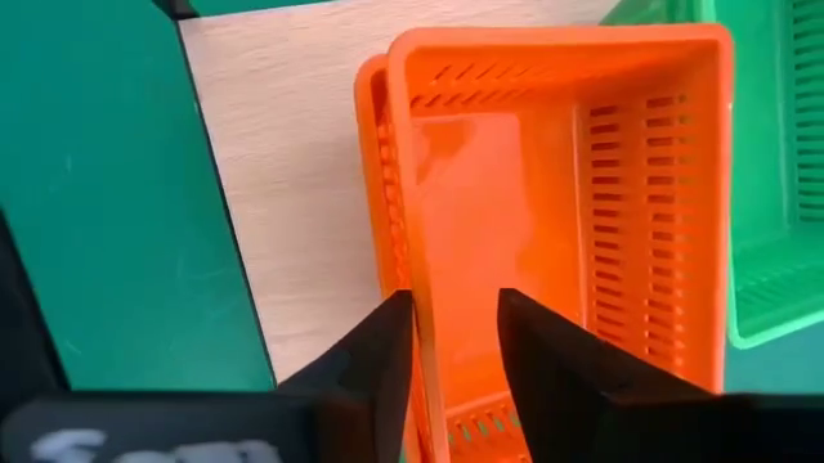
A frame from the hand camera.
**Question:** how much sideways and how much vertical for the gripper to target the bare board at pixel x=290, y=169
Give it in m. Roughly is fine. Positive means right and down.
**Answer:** -0.07, -0.01

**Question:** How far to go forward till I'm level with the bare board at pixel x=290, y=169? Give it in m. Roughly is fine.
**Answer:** 0.11

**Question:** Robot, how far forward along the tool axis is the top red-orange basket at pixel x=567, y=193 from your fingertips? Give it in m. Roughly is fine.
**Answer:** 0.10

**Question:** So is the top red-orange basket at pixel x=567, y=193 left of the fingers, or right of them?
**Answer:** right

